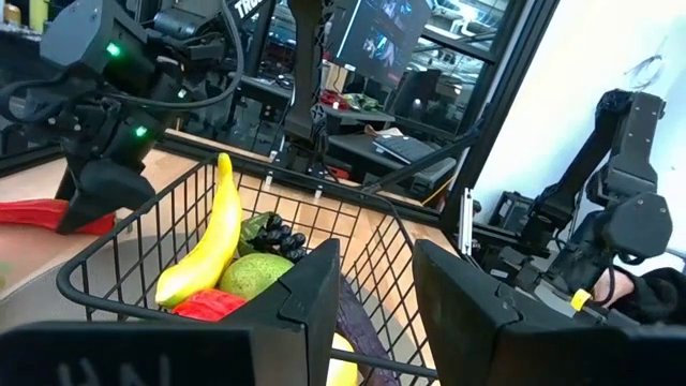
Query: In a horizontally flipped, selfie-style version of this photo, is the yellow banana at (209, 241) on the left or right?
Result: right
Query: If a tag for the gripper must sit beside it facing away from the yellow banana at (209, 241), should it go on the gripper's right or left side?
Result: right
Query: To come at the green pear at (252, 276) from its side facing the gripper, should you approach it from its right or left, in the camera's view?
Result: right
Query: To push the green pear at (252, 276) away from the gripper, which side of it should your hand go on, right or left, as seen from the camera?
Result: right
